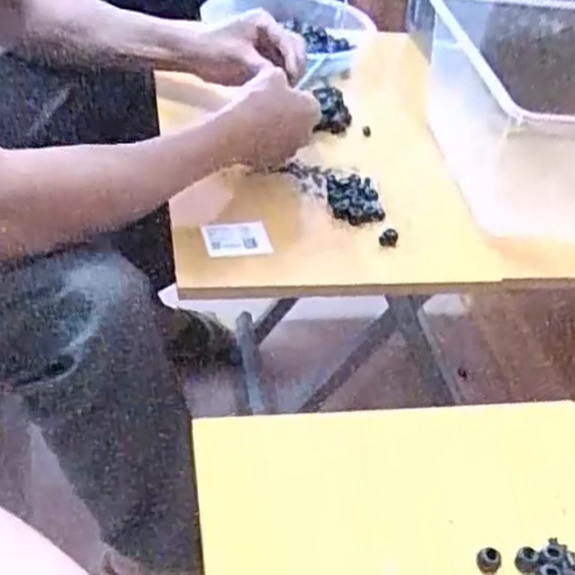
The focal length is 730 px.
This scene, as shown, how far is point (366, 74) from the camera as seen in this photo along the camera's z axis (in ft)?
3.257

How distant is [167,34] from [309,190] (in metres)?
0.228

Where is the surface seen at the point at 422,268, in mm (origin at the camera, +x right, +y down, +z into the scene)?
(124, -16, 675)

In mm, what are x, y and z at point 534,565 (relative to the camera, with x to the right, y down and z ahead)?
(154, 173, 433)

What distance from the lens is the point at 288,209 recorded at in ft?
2.462

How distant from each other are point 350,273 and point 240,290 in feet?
0.325

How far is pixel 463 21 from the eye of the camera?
875 millimetres

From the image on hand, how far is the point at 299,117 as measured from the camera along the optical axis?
0.709 meters

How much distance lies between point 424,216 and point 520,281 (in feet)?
0.390

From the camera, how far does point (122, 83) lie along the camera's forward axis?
2.963 feet

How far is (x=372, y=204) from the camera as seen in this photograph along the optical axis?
74.8 cm

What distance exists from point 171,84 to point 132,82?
52 mm

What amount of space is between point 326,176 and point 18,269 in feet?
1.069

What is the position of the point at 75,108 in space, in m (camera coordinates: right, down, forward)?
(-0.266, -0.220, 0.961)

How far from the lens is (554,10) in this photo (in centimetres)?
88.6

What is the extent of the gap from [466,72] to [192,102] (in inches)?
13.73

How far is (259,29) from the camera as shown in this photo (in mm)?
812

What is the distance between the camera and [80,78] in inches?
35.77
